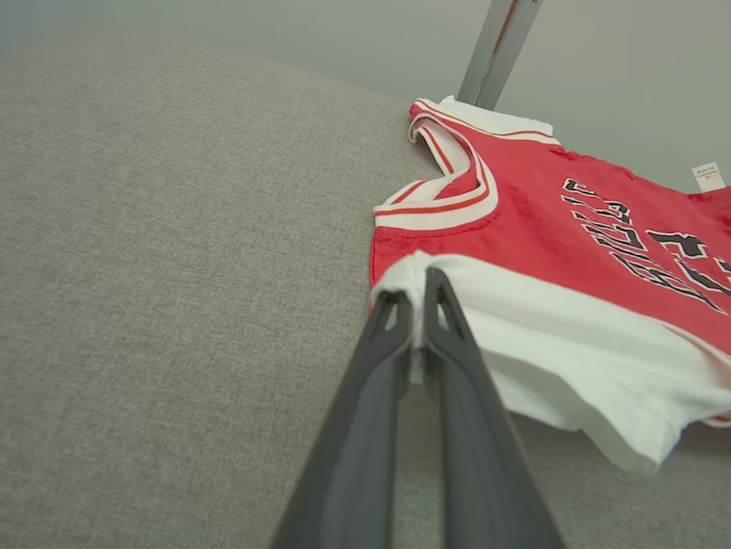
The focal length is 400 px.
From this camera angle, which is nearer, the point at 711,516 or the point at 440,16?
the point at 711,516

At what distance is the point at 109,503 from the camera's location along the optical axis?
13.4 centimetres

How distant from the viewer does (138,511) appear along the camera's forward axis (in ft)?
0.44

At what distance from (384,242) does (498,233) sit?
3.13 inches

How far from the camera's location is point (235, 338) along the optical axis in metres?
0.17

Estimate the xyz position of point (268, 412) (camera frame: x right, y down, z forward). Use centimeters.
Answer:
(-3.7, 5.3, 15.9)

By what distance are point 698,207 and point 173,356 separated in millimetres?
478

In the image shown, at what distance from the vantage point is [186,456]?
14.5 centimetres

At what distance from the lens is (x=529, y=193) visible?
10.90 inches

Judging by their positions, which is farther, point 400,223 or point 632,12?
point 632,12

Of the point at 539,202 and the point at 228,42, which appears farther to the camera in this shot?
the point at 228,42

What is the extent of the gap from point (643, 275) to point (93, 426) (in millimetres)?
293

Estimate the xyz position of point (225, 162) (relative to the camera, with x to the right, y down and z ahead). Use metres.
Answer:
(-0.086, -0.069, 0.250)

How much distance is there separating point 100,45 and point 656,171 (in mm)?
914

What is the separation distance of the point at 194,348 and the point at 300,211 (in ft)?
0.32

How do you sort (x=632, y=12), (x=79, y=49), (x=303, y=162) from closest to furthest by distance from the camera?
(x=303, y=162), (x=79, y=49), (x=632, y=12)

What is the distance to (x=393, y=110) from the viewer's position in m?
0.37

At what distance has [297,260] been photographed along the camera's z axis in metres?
0.21

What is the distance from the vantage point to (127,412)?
150 millimetres

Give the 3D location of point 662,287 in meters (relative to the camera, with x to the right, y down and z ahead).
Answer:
(0.187, 0.009, 0.229)

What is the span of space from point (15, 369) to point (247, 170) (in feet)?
0.49

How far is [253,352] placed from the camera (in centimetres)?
17.3

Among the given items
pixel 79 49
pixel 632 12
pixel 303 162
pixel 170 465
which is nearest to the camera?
pixel 170 465
